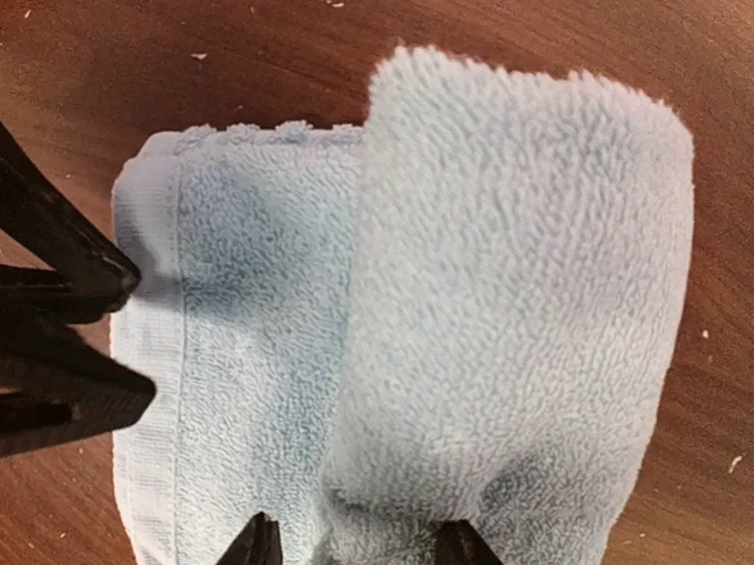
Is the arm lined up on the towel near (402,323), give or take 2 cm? No
